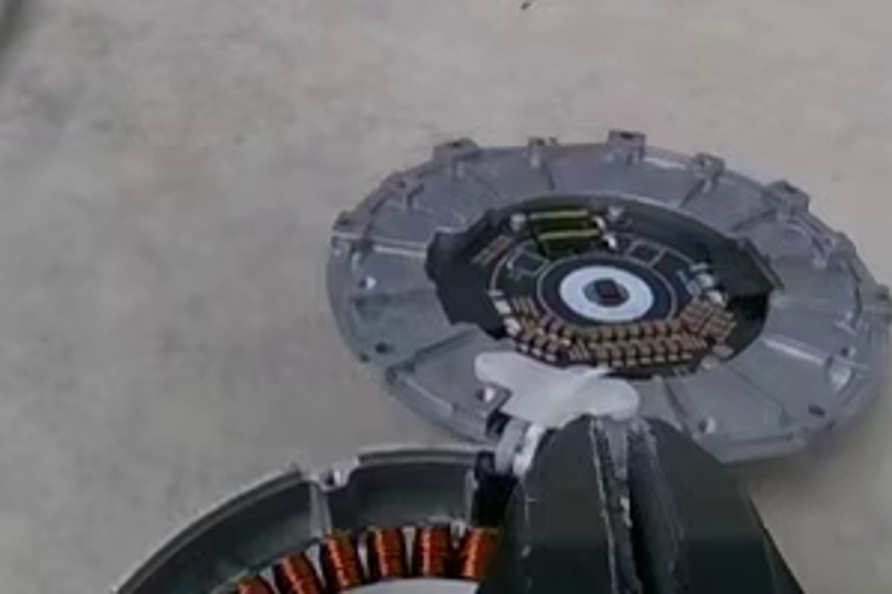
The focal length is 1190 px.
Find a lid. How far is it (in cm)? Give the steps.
Pixel: (684, 276)
Opposite edges: (329, 268), (891, 314)
Size in pixels = sqrt((891 - 329)^2 + (314 - 268)^2) = 564 px
Real size: about 7.3 cm
Distance = focal length * real size / size in pixels = 1190 * 7.3 / 564 = 15.4 cm
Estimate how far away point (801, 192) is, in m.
0.173
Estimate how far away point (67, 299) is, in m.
0.161
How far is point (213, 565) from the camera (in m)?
0.116
